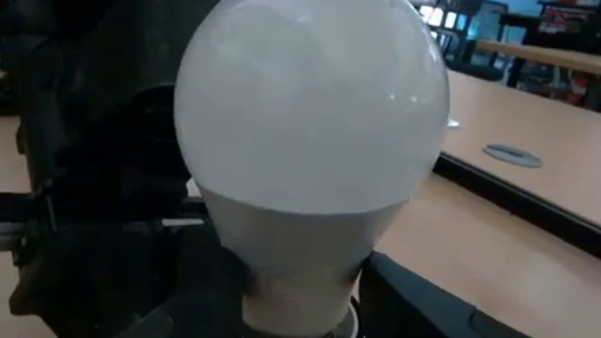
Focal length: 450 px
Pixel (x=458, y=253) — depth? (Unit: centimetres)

Approximately 34 centimetres

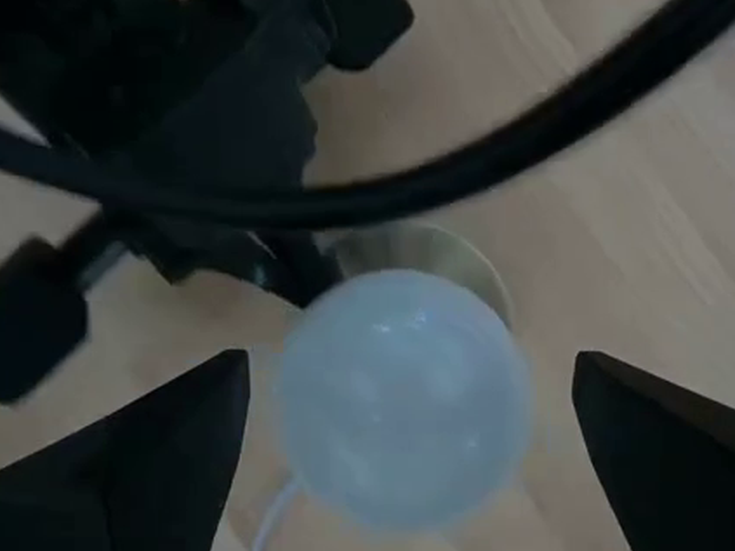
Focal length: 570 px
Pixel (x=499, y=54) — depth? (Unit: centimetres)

Approximately 26 centimetres

